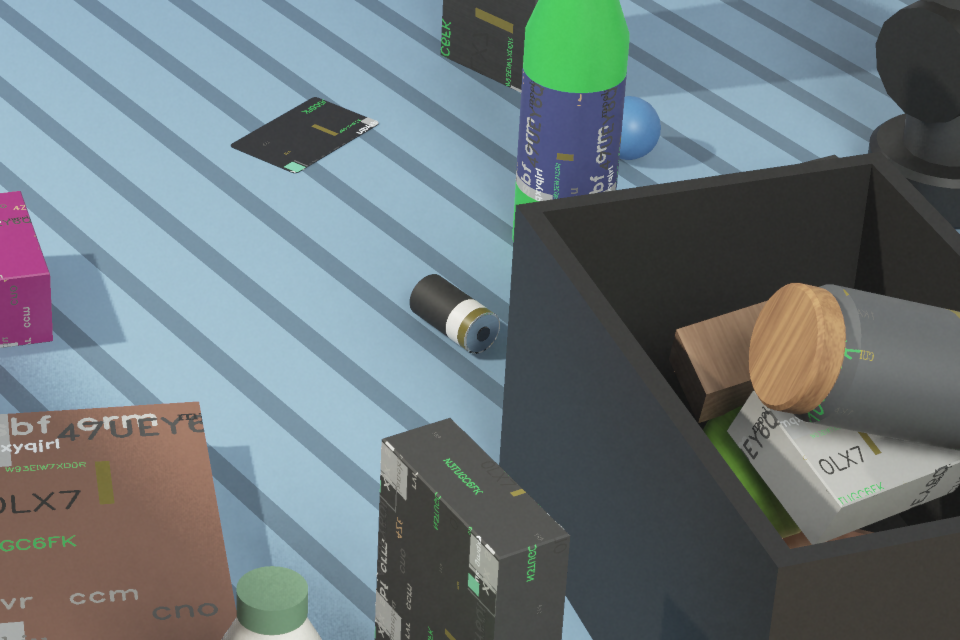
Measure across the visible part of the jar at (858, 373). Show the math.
Physical span ≈ 6.2 cm
Endpoints: (848, 429), (874, 293)
Span in the image = √((874 - 848)² + (429 - 293)²) = 138 px
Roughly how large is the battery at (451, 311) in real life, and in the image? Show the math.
Physical span ≈ 5.5 cm
Endpoints: (416, 286), (493, 341)
Span in the image = √((493 - 416)² + (341 - 286)²) = 95 px
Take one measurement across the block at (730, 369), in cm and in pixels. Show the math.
Physical span ≈ 4.3 cm
Endpoints: (714, 318), (741, 404)
Span in the image = √((741 - 714)² + (404 - 318)²) = 90 px
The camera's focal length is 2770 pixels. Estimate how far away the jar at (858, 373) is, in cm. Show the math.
Distance from the camera = focal length × physical span / span in the image = 2770 × 6.2 / 138 = 124.4 cm
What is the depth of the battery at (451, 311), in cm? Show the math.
Distance from the camera = focal length × physical span / span in the image = 2770 × 5.5 / 95 = 160.4 cm
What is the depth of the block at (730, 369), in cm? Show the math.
Distance from the camera = focal length × physical span / span in the image = 2770 × 4.3 / 90 = 132.3 cm
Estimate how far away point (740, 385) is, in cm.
130.6
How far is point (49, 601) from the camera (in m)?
1.305
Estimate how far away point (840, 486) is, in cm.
125.3
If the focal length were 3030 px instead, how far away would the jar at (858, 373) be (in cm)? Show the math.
Distance from the camera = focal length × physical span / span in the image = 3030 × 6.2 / 138 = 136.1 cm
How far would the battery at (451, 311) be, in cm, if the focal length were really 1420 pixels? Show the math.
Distance from the camera = focal length × physical span / span in the image = 1420 × 5.5 / 95 = 82.2 cm
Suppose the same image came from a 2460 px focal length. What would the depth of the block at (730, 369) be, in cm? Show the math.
Distance from the camera = focal length × physical span / span in the image = 2460 × 4.3 / 90 = 117.5 cm
